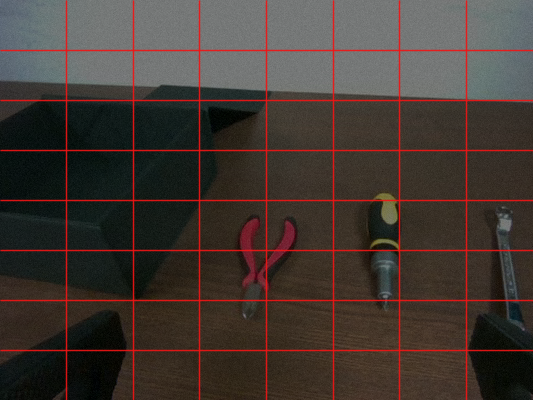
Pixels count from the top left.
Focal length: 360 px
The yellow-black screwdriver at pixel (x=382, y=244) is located 22 centimetres from the end effector's fingertips.
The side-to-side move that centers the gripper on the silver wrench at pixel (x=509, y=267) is 18 centimetres to the right.
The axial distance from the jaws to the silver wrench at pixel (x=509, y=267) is 18 centimetres.
